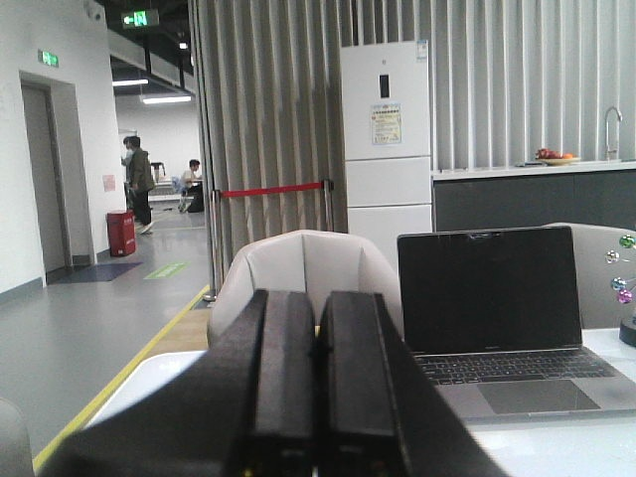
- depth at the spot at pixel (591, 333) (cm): 90.6
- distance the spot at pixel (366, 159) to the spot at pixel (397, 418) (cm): 333.2
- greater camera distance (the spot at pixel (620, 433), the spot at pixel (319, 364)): spot at pixel (620, 433)
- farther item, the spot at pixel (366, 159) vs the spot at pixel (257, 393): spot at pixel (366, 159)
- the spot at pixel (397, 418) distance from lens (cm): 7.3
